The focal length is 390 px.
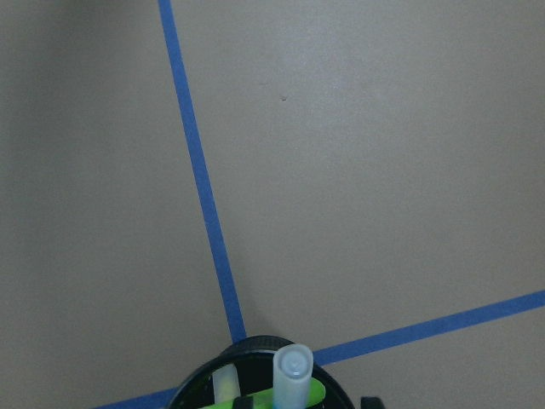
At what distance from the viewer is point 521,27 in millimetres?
314

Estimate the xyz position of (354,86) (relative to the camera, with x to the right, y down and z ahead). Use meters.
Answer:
(0.063, -0.090, 0.302)

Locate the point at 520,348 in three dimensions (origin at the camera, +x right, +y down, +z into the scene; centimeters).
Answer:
(16.4, 9.7, 25.9)

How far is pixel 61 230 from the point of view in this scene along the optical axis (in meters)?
0.279

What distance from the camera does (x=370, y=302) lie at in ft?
0.874

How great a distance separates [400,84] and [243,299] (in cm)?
20.0

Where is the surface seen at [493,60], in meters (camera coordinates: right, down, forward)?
(0.173, -0.112, 0.308)

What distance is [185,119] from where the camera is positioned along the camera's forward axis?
0.974 ft

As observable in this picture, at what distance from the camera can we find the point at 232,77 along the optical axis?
1.000 feet

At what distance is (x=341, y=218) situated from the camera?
27.9 cm

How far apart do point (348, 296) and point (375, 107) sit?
0.142 metres

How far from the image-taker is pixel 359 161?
0.288 meters

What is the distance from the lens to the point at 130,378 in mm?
256

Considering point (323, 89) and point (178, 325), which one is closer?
point (178, 325)

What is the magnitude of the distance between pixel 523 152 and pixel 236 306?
9.33 inches

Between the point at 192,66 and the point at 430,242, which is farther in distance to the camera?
the point at 192,66

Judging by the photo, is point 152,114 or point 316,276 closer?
point 316,276

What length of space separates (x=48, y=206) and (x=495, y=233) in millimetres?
319

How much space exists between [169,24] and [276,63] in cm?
9.3

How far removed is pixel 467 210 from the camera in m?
0.280

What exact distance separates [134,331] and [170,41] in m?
0.220
